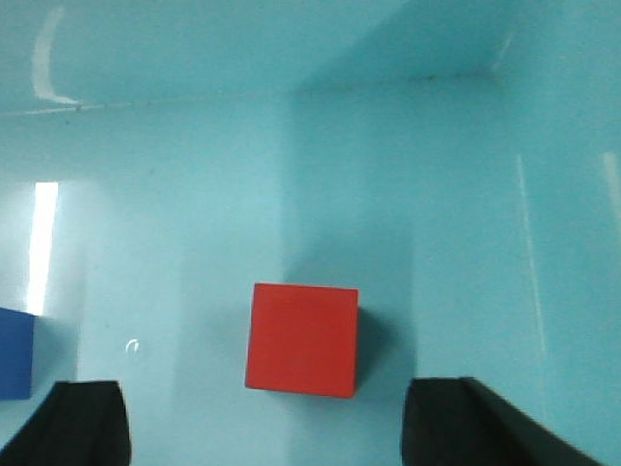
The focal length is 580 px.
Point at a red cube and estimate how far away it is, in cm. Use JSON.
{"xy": [302, 339], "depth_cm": 19.2}
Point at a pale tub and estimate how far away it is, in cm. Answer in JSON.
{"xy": [232, 69], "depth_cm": 23.7}
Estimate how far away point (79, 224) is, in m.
0.252
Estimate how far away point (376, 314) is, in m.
0.223
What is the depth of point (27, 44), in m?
0.224
